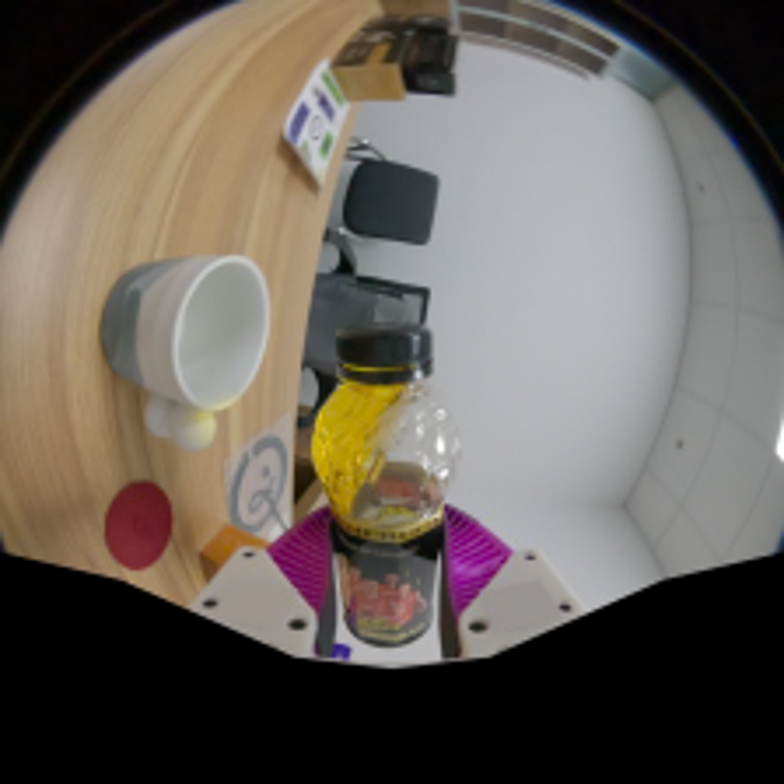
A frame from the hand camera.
If I add a logo on one half, which half makes it overlap the small dark red disc @ x=152, y=519, right or left?
A: left B: right
A
Sweeping upward from the bottom border of the picture, would the small dark red disc @ x=152, y=519 be reached before the white mug @ x=194, y=334?
A: no B: yes
B
Suppose both were swapped for identical balls at the same spots. Which ball would appear tinier, the white mug @ x=194, y=334 or the black cap @ x=376, y=351?
A: the black cap B: the white mug
B
A person stands opposite the camera, facing it. Is 'reach left from the black cap @ x=376, y=351' the right advice for getting the small dark red disc @ x=152, y=519?
A: no B: yes
A
If this photo were flipped left to right, would the white mug @ x=194, y=334 appear to the left or right of the black cap @ x=376, y=351?
A: left B: right
B
